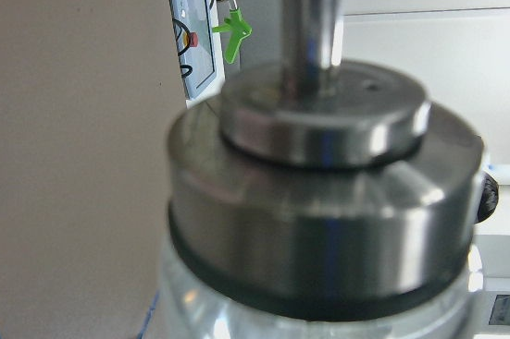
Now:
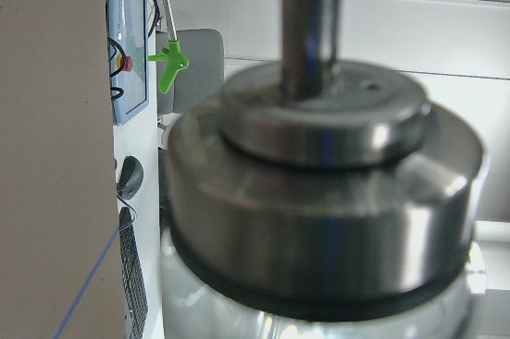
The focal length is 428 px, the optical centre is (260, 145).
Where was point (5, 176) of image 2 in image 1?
[100, 160]
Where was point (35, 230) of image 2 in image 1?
[130, 204]
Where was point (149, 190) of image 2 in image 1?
hidden
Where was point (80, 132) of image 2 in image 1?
[158, 112]
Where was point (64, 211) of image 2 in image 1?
[152, 185]
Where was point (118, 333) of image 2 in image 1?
hidden
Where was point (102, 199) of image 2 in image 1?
hidden
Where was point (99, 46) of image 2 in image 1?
[166, 29]
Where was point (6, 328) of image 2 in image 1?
[116, 288]
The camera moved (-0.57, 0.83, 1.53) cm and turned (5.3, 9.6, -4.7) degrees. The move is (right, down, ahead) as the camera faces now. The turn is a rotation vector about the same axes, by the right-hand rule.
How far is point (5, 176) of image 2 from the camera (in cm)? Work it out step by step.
Match in image 1: (100, 160)
Lens distortion: small
Corrected for the turn = (100, 160) rotated by (-5.3, -9.6, 4.7) degrees = (8, 185)
Disparity in y = 185 - 176 = 9 px, too small to triangulate
Estimated depth ≈ 32.5 cm
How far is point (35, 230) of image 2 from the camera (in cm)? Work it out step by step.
Match in image 1: (130, 204)
Lens distortion: small
Corrected for the turn = (130, 204) rotated by (-5.3, -9.6, 4.7) degrees = (37, 236)
Disparity in y = 236 - 230 = 6 px, too small to triangulate
Estimated depth ≈ 37.9 cm
